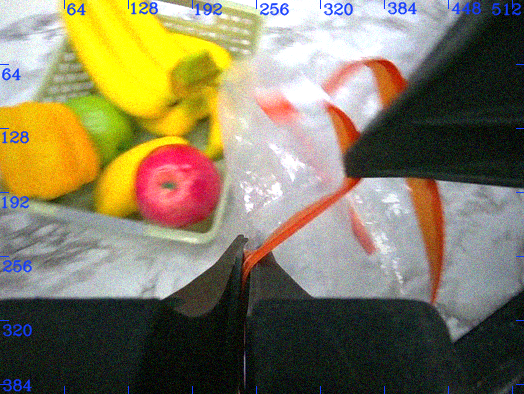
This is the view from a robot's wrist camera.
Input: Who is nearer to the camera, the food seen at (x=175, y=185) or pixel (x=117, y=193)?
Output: food seen at (x=175, y=185)
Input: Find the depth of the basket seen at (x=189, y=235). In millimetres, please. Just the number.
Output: 288
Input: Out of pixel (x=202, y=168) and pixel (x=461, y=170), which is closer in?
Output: pixel (x=461, y=170)
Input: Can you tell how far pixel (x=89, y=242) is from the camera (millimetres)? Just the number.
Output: 357
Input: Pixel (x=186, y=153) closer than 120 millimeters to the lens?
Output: no
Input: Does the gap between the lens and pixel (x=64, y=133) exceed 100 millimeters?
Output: yes
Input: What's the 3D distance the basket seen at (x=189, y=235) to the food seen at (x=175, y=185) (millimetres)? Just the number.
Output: 49
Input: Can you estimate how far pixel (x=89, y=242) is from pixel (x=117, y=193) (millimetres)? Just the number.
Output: 77
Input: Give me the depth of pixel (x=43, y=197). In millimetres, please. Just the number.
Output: 273
